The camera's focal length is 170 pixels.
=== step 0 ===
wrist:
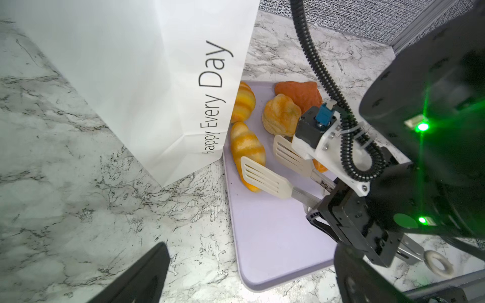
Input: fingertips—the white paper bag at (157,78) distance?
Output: 11.8 cm.
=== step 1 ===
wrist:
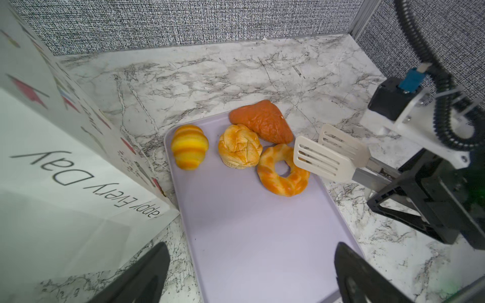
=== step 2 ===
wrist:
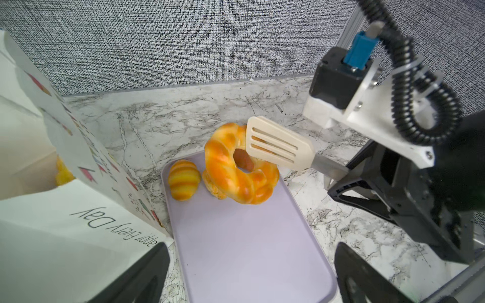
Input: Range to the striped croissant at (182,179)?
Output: 35.5 cm.
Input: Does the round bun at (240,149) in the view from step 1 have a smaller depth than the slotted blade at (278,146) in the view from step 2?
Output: No.
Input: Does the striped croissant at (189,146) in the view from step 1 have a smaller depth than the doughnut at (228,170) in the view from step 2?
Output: No.
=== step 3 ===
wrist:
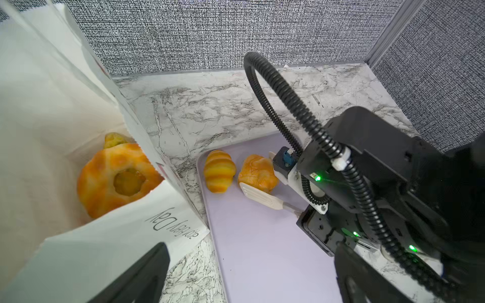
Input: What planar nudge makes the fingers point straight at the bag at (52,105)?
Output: Left by 23.5 cm, then up by 4.7 cm.
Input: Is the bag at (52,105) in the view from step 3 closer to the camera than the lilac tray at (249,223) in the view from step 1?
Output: Yes.
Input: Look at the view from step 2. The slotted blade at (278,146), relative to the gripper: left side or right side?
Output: Right.
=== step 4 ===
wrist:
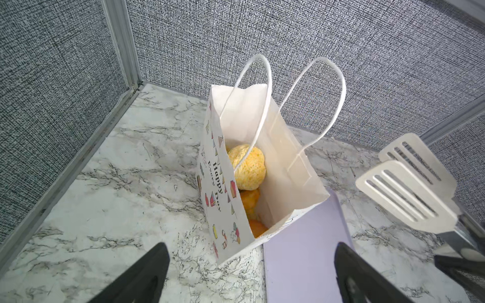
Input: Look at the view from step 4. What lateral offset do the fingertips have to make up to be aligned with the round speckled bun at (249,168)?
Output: Right by 0.3 cm.
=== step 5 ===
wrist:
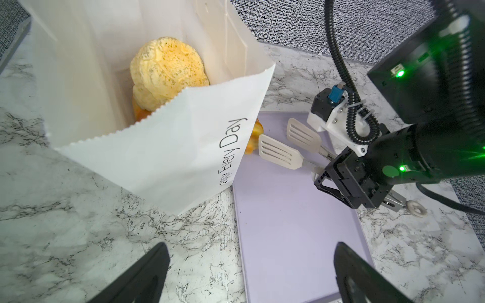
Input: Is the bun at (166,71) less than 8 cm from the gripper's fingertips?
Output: No.
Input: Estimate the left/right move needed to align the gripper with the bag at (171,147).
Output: Left by 4.8 cm.
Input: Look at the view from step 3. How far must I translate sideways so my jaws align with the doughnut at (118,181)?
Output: Left by 17.9 cm.
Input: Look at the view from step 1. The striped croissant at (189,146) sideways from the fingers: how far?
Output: Left by 10.5 cm.
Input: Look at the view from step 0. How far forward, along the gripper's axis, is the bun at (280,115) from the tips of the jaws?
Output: 27.7 cm.
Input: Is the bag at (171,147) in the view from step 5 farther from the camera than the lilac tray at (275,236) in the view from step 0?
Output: No.
